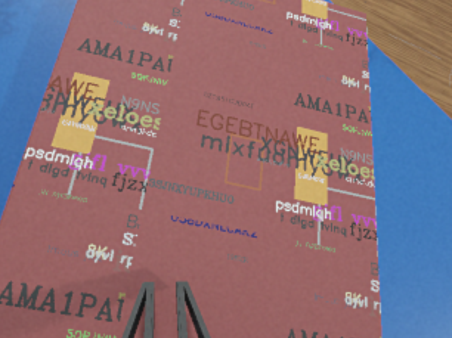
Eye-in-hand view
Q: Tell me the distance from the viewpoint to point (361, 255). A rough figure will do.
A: Estimated at 17 centimetres.
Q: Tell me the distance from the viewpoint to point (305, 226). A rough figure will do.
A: Estimated at 16 centimetres.
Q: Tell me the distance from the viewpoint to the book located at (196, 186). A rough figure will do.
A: Estimated at 15 centimetres.
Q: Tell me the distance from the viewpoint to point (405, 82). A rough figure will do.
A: Estimated at 22 centimetres.
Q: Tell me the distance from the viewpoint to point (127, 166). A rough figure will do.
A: Estimated at 14 centimetres.
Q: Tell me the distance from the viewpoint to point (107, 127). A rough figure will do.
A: Estimated at 14 centimetres.
